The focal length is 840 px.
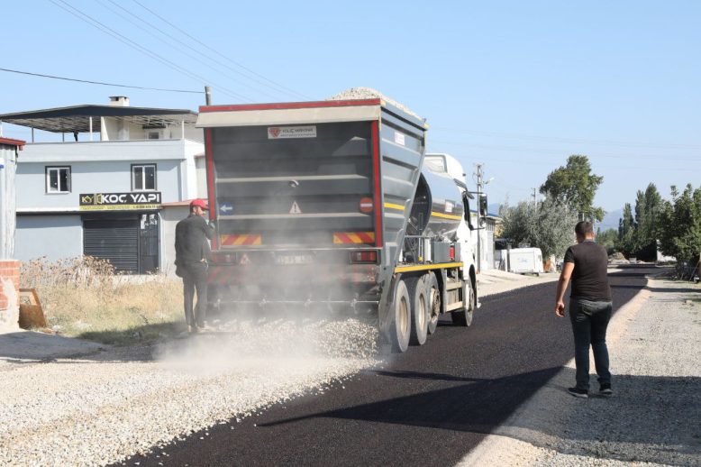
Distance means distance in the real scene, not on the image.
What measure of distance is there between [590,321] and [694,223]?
4018 cm

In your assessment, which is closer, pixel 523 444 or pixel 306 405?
pixel 523 444

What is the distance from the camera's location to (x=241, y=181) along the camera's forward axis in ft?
38.2

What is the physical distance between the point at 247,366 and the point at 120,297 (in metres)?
9.43

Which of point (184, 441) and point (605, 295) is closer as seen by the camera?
point (184, 441)

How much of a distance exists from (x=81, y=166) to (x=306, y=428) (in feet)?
144

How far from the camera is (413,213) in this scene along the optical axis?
13750mm

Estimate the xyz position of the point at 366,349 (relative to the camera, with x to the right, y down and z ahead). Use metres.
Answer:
(0.21, 1.58, 11.43)

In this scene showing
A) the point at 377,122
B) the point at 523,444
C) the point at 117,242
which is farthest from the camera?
the point at 117,242

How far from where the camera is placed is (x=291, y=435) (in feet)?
22.3

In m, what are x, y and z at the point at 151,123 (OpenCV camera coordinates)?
(-12.78, -7.10, 54.03)

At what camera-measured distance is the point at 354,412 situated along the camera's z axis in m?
7.75

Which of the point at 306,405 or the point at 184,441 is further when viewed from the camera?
the point at 306,405

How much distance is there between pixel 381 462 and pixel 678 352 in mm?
8135

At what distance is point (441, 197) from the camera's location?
1488cm

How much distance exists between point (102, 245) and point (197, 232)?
37.9 meters

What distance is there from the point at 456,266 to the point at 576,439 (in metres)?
9.14

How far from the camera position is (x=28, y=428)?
707cm

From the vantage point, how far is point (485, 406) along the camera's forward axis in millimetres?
8156

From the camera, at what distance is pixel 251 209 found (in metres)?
11.7

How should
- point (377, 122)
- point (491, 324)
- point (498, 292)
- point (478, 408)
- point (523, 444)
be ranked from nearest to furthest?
1. point (523, 444)
2. point (478, 408)
3. point (377, 122)
4. point (491, 324)
5. point (498, 292)

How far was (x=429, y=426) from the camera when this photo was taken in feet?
23.5

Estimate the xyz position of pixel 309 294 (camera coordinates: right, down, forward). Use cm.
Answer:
(-55, 82, 1129)
